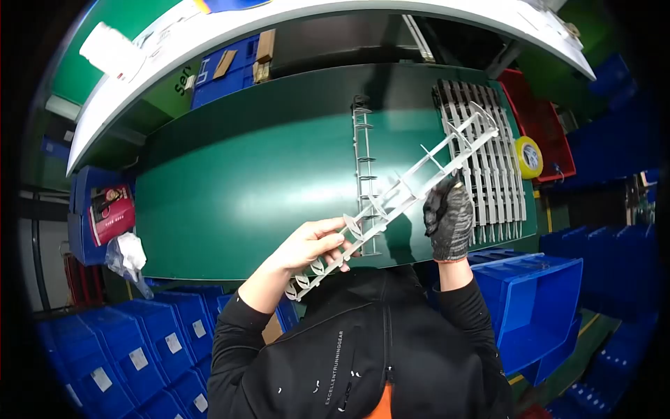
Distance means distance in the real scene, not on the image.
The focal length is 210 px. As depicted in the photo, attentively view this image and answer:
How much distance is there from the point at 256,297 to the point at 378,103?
0.564 meters

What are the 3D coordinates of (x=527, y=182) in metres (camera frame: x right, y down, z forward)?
(0.567, -0.101, 0.487)

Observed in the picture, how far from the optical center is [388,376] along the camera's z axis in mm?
171

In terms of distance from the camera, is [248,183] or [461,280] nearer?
[461,280]

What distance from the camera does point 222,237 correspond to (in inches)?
21.21

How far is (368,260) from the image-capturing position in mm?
515

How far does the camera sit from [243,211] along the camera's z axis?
544 millimetres

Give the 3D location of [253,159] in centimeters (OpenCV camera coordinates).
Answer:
(-27.6, -16.1, 57.6)

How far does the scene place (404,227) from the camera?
1.729 feet

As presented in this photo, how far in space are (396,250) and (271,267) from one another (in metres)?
0.322

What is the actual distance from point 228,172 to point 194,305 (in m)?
1.022

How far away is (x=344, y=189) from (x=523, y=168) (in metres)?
0.549

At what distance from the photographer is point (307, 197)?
54.4 cm

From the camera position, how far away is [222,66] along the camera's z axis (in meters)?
0.629

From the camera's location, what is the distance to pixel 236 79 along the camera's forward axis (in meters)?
0.630

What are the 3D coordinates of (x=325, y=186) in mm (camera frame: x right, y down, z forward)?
(-55, -73, 545)

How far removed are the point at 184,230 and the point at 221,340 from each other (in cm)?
43.6

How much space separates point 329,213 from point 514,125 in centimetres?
65.7

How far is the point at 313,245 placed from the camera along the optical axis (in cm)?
30.6
